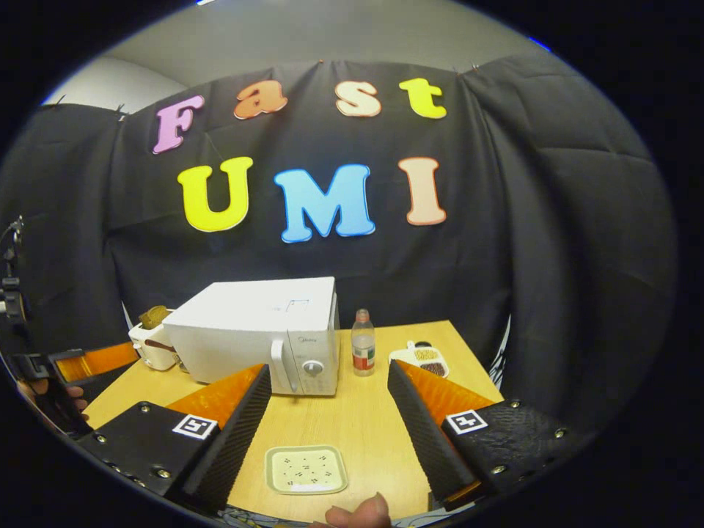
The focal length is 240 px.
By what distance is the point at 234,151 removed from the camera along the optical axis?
0.728m

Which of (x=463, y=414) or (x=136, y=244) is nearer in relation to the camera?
(x=463, y=414)

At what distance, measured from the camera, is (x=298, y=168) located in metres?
0.771

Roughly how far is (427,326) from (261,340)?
22.79 inches

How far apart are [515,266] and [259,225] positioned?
959 millimetres

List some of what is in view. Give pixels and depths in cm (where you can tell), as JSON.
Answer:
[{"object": "water bottle", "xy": [362, 352]}, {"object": "pale square plate", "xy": [306, 469]}, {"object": "wooden table", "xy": [361, 425], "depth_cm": 39.2}, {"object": "white microwave", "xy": [255, 337], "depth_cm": 41.5}]

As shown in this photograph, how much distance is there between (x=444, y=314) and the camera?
2.894ft

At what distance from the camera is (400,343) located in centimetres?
69.4

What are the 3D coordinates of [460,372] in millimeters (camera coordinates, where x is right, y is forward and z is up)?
(303, 522, -323)

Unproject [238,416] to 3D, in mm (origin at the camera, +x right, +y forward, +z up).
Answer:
(-49, 75, -78)

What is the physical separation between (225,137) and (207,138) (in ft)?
0.277

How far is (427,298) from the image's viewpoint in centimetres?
87.7

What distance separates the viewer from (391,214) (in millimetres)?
829

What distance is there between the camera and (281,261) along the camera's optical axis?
83.4cm

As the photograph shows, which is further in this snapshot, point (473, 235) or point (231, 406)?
point (473, 235)

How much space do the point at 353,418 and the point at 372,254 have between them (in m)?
0.611

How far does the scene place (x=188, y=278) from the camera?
2.604 ft
